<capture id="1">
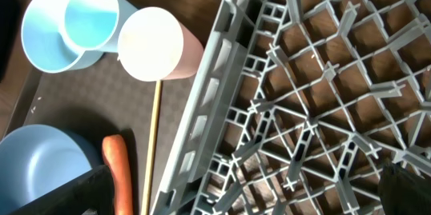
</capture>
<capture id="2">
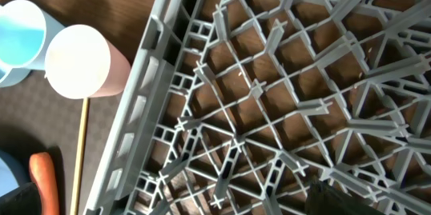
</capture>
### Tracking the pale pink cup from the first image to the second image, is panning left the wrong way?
no

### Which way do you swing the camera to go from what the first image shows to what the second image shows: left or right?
right

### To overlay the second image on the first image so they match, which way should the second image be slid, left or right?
right

